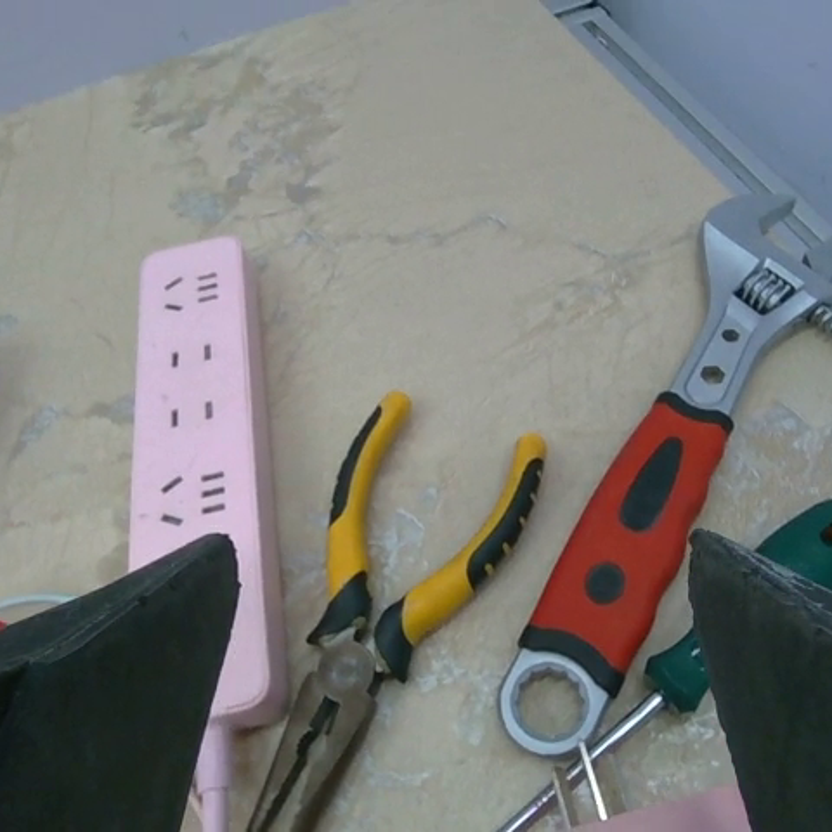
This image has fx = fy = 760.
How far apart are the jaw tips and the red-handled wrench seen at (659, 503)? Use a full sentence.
The red-handled wrench seen at (659, 503) is located 121 millimeters from the end effector's fingertips.
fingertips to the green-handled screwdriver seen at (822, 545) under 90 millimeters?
no
